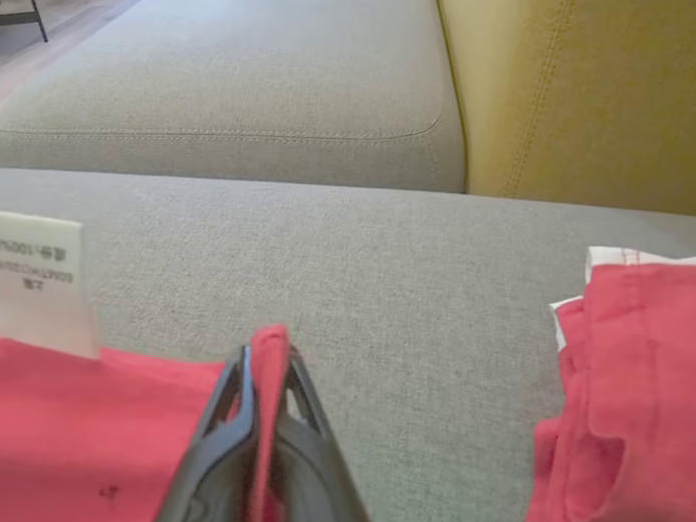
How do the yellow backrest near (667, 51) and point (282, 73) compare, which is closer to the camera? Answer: The yellow backrest near (667, 51).
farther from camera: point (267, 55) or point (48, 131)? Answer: Point (267, 55).
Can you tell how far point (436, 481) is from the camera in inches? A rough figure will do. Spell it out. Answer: Seven inches.
